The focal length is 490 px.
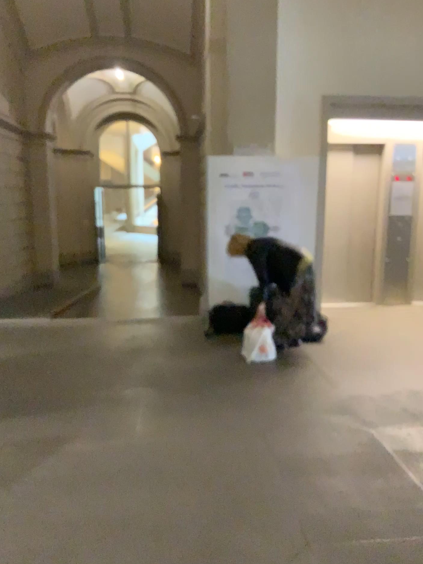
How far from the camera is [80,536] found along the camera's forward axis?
2.20m

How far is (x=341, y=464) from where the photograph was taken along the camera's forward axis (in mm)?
2784

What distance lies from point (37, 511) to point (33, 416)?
1088mm

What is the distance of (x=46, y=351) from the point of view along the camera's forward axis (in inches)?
187

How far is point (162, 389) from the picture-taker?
12.7 feet

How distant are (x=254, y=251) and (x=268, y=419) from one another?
1878 millimetres

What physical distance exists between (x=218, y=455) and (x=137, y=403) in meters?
0.94

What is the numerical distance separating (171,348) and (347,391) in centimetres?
182

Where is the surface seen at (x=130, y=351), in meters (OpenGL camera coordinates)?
(-0.79, -0.67, -4.78)

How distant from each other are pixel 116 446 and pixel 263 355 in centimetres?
188

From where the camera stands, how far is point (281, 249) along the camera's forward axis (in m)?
4.68

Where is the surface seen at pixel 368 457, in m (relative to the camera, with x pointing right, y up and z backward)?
(0.91, -1.02, -2.85)

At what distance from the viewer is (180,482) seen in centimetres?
261

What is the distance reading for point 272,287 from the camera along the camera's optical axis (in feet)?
15.5

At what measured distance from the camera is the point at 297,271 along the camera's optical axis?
4646 mm

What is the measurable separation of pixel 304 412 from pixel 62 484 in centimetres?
169

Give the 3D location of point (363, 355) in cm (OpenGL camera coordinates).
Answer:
(145, -70, -466)

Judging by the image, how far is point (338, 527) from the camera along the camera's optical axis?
2257 mm
